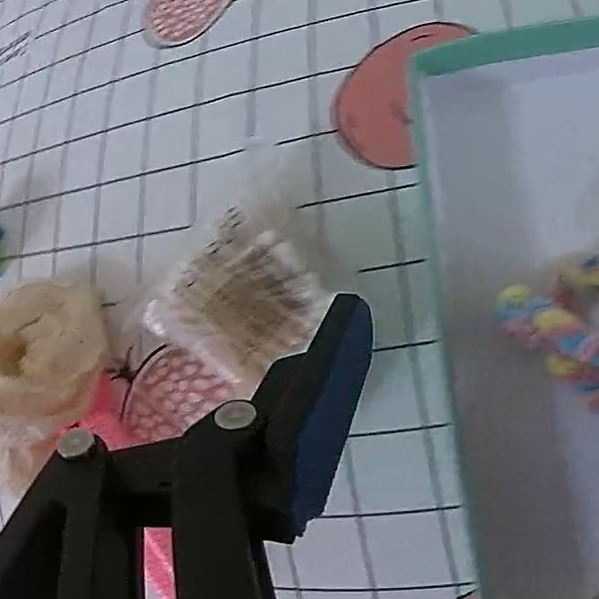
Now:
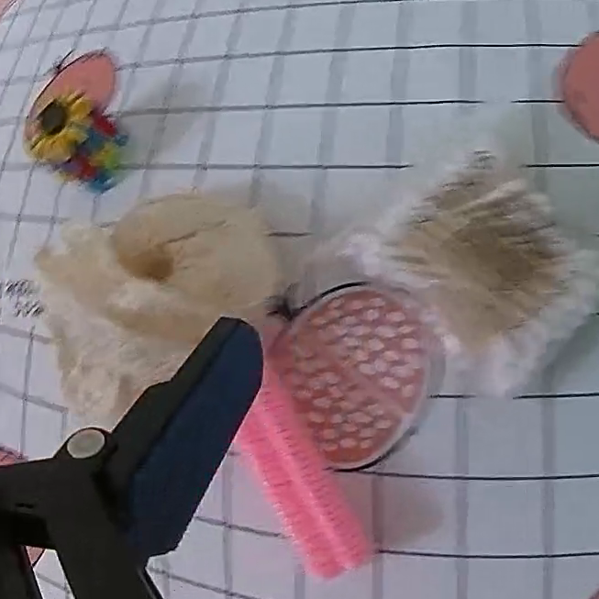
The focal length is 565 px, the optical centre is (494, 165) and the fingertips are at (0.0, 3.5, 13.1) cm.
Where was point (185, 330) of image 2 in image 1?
[32, 405]
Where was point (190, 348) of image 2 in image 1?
[44, 418]
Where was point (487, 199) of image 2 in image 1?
[244, 255]
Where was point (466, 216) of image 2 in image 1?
[228, 273]
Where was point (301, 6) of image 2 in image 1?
[120, 80]
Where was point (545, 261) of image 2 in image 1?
[293, 311]
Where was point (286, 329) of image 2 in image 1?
[129, 390]
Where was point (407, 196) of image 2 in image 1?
[182, 260]
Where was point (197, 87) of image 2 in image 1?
[47, 176]
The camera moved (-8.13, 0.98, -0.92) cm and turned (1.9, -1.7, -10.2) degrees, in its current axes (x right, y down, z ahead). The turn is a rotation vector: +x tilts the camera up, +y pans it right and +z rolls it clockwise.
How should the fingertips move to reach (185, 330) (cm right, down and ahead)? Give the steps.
Same point in image 1: (32, 405)
Lens distortion: too large to triangulate
Depth by eye ≈ 14.6 cm
Right of the camera ≈ -9.3 cm
Down from the camera ≈ 4.9 cm
Offset = (right, down, depth) - fingertips = (-9.3, 4.9, 14.6) - (0.0, 3.5, 13.1) = (-9.3, 1.4, 1.5) cm
Is that point where the fingertips would close? no
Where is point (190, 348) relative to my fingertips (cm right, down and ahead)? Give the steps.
Same point in image 1: (44, 418)
Lens distortion: too large to triangulate
Depth by eye ≈ 14.8 cm
Right of the camera ≈ -9.3 cm
Down from the camera ≈ 5.6 cm
Offset = (right, down, depth) - fingertips = (-9.3, 5.6, 14.8) - (0.0, 3.5, 13.1) = (-9.3, 2.1, 1.7) cm
Is that point where the fingertips would close? no
